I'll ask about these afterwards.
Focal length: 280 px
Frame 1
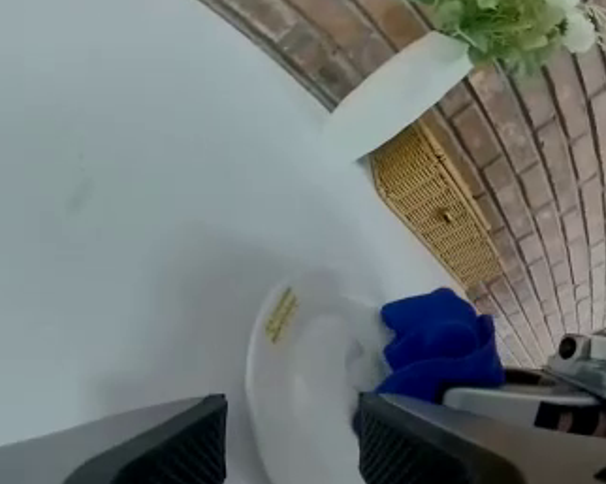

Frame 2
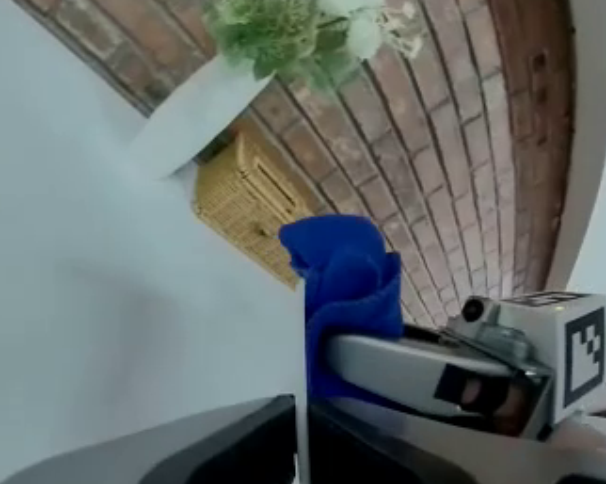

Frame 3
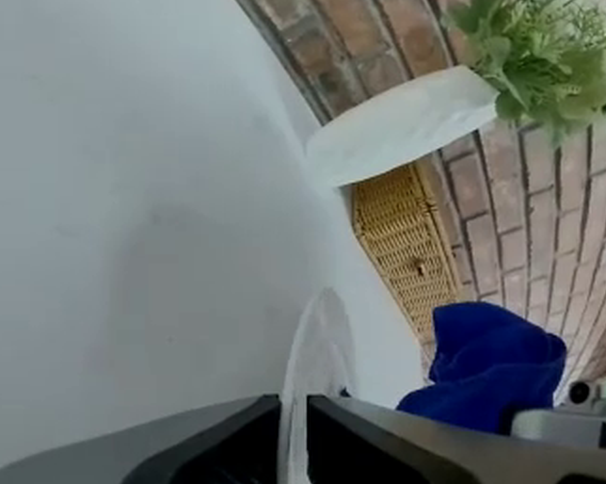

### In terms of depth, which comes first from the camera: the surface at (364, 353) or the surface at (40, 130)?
the surface at (40, 130)

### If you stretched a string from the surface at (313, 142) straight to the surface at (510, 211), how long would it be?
37.1 centimeters

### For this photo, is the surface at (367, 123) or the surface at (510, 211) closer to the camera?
the surface at (367, 123)

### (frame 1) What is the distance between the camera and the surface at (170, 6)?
25.2 centimeters

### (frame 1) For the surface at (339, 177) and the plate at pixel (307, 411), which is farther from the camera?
the surface at (339, 177)

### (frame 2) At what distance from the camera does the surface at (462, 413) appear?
12.8 centimeters

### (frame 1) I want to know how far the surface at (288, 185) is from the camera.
24.3 centimeters

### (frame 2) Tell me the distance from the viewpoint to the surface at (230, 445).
6.7 centimeters

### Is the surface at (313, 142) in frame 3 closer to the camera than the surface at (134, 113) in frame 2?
yes

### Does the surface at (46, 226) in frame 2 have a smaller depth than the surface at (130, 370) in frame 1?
no

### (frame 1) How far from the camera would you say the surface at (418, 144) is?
35.2 centimeters

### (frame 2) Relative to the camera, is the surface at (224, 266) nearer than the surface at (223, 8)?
no

